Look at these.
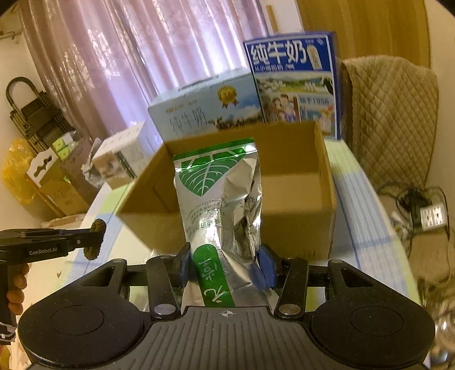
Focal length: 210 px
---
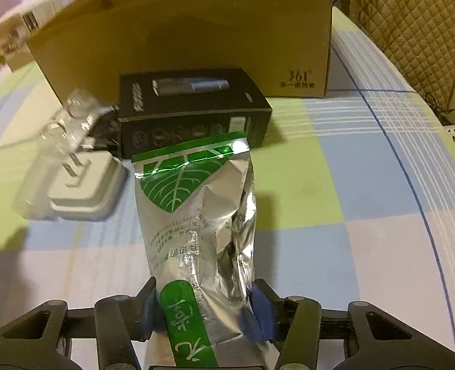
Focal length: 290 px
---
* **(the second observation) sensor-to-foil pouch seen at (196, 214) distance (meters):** 0.133
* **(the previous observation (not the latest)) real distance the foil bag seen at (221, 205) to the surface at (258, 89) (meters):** 0.494
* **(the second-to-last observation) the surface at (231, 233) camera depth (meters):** 0.126
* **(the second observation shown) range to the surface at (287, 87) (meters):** 0.307
